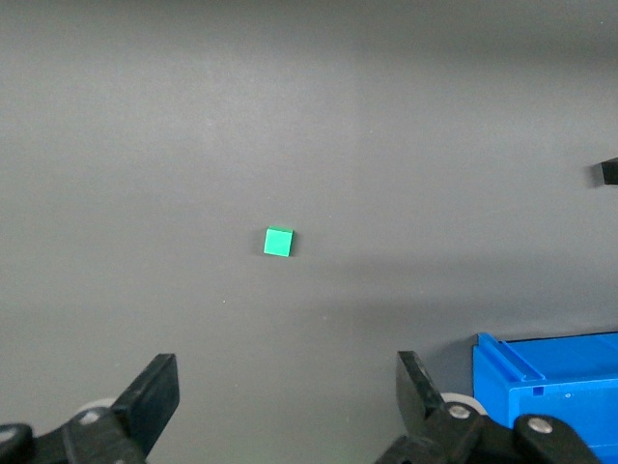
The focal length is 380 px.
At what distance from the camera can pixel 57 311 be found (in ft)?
1.934

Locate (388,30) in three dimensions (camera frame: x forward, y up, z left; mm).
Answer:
(526, 291, -109)

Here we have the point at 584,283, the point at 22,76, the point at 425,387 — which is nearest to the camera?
the point at 425,387

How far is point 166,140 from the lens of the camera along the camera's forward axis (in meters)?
0.549

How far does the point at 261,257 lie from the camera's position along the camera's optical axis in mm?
578

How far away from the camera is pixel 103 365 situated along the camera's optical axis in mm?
605

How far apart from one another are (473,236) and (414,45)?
0.962 ft

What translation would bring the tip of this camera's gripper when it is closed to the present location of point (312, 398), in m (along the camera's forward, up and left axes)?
(0.451, -0.206, -0.011)

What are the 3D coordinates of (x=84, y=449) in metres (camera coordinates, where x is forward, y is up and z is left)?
(0.090, -0.052, 0.055)

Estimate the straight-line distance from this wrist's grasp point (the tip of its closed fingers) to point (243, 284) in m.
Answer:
0.431

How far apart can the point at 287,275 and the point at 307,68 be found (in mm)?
308

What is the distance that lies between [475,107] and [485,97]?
2.0cm

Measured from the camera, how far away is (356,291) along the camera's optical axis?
587 mm

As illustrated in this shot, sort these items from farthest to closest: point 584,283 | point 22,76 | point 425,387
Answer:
point 584,283 > point 22,76 > point 425,387

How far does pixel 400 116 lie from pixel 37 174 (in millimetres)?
547

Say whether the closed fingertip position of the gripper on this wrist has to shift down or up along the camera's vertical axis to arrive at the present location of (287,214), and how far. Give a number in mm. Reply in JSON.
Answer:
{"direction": "up", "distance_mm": 96}

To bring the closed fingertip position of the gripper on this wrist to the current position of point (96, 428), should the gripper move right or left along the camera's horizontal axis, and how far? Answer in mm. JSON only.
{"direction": "left", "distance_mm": 48}

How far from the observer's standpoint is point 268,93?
53.9 cm

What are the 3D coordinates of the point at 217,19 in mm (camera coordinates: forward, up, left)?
(523, 304, 133)

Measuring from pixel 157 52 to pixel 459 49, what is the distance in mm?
430

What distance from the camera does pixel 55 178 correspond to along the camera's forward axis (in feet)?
1.826

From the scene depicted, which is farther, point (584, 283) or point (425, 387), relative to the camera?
point (584, 283)

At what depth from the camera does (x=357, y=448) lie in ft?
2.066

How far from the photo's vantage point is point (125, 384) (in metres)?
0.610

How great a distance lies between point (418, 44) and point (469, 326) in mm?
433

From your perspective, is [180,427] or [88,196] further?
[180,427]
